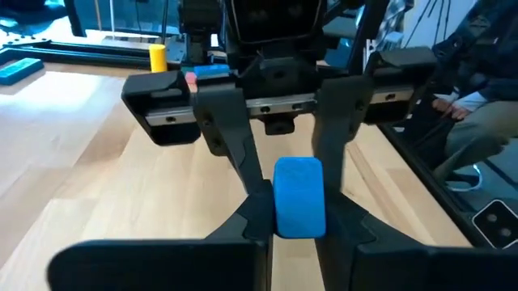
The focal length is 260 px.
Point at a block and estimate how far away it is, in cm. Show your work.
Position in the image: (299, 194)
Opposite edges: (296, 157), (301, 237)
Size in the image = √((301 − 296)² + (237 − 157)²) = 80 px
Actual size ≈ 2.5 cm
Distance from the camera = focal length × actual size / size in the image = 260 × 2.5 / 80 = 8.1 cm
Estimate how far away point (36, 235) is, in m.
0.238
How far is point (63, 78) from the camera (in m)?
0.476
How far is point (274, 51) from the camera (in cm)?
15.7
